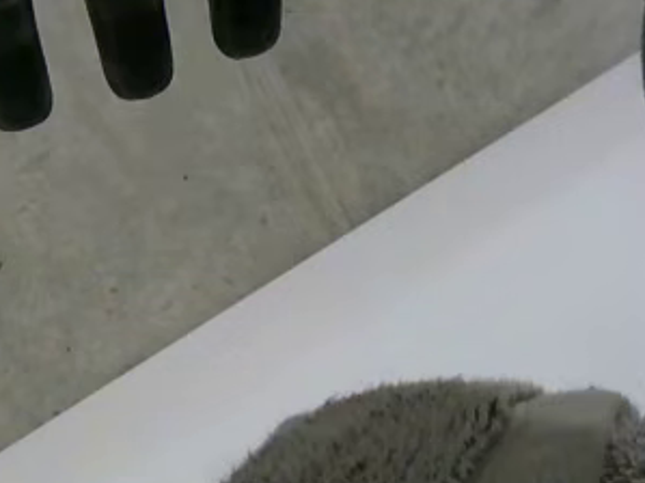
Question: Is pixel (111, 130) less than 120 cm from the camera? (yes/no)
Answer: Yes.

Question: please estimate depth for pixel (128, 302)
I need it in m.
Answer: Pixel (128, 302) sits about 0.539 m away.

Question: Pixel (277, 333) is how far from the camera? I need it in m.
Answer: 0.464 m or so.

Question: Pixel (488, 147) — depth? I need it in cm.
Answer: It's 61.5 cm away.

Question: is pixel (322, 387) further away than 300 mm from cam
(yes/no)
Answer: Yes.

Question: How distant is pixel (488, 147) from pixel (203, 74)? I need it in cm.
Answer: 20.6 cm or so.

